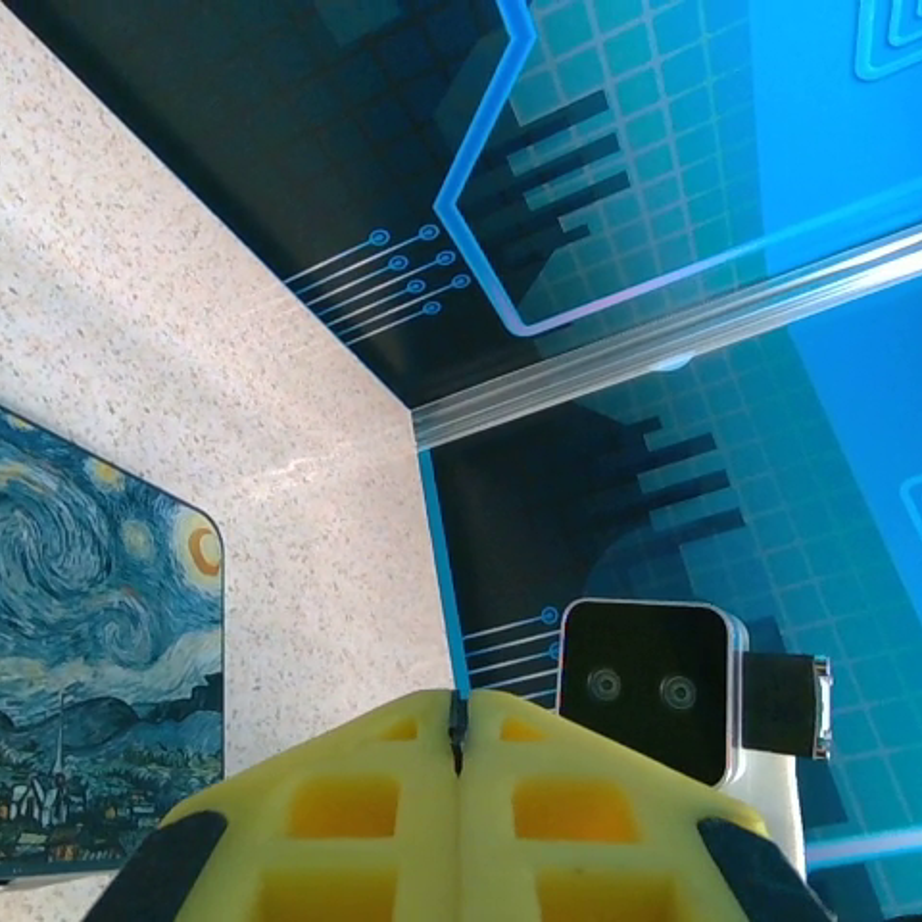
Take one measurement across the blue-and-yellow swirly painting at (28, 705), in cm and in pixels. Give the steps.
True size ≈ 12.5 cm
Edge pixels: (28, 423), (28, 861)
Size in the image = 861 − 423 = 438 px
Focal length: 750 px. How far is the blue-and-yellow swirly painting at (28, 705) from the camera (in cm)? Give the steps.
Depth = focal length × true size ÷ size in the image = 750 × 12.5 ÷ 438 = 21.4 cm
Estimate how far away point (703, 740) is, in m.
0.170
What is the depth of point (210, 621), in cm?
28.6
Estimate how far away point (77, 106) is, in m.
0.441
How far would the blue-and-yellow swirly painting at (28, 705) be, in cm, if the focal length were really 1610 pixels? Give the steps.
Depth = focal length × true size ÷ size in the image = 1610 × 12.5 ÷ 438 = 45.9 cm
